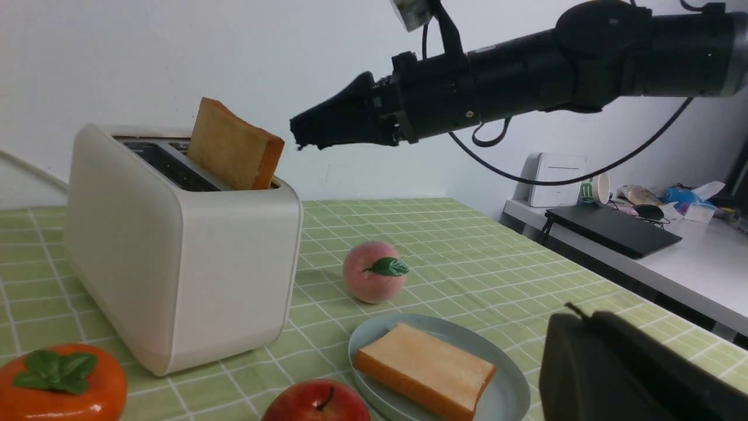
Query: From this vantage point, how far off is the pale blue-green plate? No need to be exact.
Result: 532 millimetres.
Query: For a two-finger grasp, how wide is the peach? No need to be exact.
Result: 72 millimetres.
Query: The bread at pixel [414, 363] and the orange persimmon: which is further from the camera?
Result: The bread.
